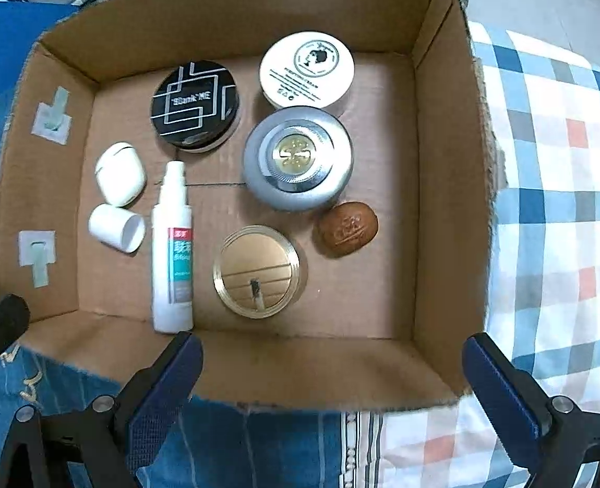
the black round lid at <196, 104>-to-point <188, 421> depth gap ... 35 mm
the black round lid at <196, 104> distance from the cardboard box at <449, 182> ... 185 mm
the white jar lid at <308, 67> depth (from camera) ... 192 mm
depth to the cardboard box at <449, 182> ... 168 mm
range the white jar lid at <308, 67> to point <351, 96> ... 52 mm
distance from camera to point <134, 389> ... 74 mm
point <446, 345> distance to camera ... 161 mm
